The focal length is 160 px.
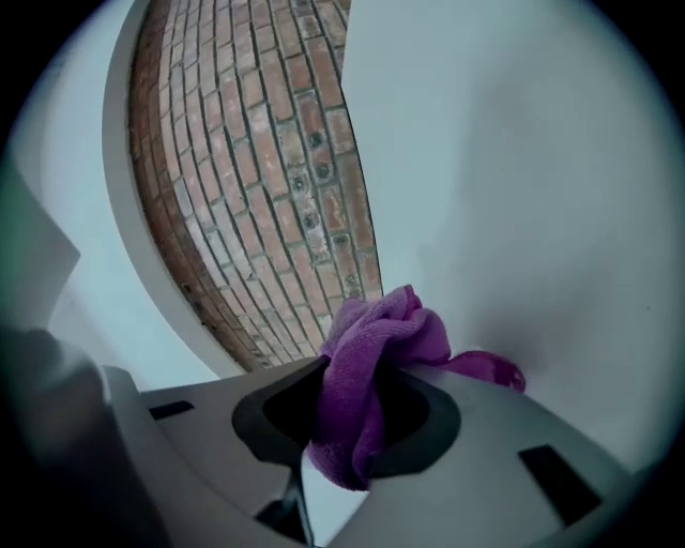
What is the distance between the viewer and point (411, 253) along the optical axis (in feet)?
0.800

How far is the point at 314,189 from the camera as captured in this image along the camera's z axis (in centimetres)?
35.3

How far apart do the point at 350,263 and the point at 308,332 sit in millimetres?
304

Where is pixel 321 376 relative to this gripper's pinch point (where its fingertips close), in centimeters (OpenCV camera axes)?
(-0.9, 1.0, -1.3)

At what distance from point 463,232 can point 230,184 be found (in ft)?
1.608

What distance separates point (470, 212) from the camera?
0.361 feet

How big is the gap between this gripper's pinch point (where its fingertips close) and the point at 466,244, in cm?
14.7

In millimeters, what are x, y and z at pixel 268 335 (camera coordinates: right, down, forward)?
(-299, 223, 566)

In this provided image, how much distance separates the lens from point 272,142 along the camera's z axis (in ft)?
0.963

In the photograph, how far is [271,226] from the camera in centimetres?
38.6

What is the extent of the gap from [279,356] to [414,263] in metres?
0.663

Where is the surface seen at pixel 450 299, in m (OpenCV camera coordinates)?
(0.128, 0.027, 0.179)

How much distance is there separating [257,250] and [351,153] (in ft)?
1.141

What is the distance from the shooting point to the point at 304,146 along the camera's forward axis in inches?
11.98

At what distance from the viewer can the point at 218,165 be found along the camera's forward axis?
0.984ft

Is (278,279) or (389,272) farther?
(278,279)

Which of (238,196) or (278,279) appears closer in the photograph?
(238,196)

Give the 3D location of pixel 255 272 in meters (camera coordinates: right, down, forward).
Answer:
(-0.270, -0.015, 0.443)

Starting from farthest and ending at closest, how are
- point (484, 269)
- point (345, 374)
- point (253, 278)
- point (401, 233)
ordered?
point (253, 278)
point (401, 233)
point (484, 269)
point (345, 374)

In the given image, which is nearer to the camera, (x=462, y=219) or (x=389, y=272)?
(x=462, y=219)

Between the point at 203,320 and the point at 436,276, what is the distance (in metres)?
0.789

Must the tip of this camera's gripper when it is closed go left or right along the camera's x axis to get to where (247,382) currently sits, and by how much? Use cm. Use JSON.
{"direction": "left", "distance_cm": 3.7}

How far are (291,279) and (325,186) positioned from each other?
272mm

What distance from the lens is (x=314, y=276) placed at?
0.460m

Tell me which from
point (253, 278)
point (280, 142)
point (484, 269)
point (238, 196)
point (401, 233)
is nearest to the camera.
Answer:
point (484, 269)

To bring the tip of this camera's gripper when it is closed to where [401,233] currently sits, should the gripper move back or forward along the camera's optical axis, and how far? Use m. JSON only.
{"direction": "forward", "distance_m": 0.149}

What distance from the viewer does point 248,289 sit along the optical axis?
1.541 feet
